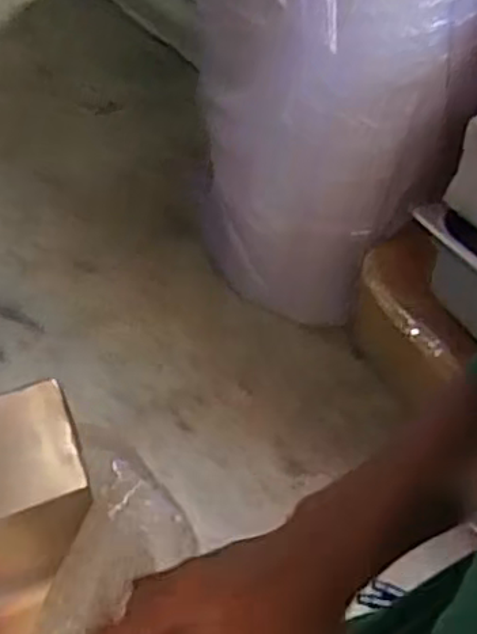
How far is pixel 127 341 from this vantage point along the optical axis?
1.85 metres

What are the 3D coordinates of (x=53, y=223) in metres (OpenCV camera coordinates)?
(-0.498, -0.252, 2.079)

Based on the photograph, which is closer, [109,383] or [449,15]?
[449,15]

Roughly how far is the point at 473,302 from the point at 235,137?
0.52 metres

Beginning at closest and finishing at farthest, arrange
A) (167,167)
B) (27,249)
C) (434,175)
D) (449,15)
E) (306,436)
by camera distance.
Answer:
1. (449,15)
2. (434,175)
3. (306,436)
4. (27,249)
5. (167,167)

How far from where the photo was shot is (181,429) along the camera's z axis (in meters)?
1.73

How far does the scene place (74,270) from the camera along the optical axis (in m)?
1.98

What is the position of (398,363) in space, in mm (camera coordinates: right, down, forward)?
(347, 99, 1741)

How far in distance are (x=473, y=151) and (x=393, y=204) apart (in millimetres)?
292

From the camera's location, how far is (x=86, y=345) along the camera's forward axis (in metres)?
1.81

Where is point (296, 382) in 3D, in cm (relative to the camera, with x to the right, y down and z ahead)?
(12.8, 14.3, 175.7)

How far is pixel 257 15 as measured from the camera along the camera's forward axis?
1.25 m

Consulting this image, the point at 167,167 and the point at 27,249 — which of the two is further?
the point at 167,167

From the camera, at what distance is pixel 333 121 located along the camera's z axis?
1404 millimetres

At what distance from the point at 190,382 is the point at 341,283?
1.330 ft

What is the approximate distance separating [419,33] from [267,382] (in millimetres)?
827

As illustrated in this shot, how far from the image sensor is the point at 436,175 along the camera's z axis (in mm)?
1614

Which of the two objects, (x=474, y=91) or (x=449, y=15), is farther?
(x=474, y=91)

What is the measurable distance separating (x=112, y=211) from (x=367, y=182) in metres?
0.86

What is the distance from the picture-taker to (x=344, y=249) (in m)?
1.62

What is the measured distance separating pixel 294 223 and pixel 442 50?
1.408 feet

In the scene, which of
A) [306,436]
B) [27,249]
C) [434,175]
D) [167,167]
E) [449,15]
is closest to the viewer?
[449,15]

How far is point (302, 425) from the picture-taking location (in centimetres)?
176.5
